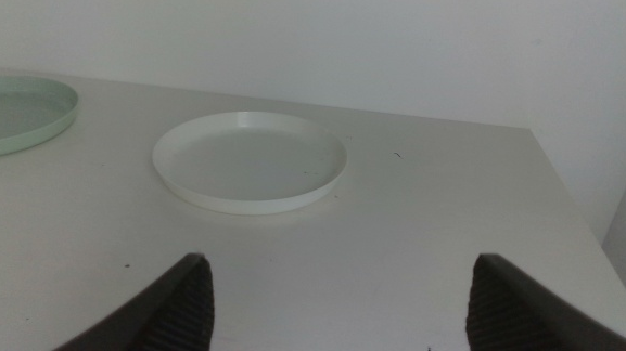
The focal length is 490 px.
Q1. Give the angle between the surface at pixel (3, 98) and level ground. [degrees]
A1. 3 degrees.

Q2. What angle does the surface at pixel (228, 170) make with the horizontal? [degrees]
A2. 1 degree.

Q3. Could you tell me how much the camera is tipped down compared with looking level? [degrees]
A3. 31 degrees.

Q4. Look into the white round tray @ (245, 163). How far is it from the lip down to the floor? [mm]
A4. 14 millimeters.

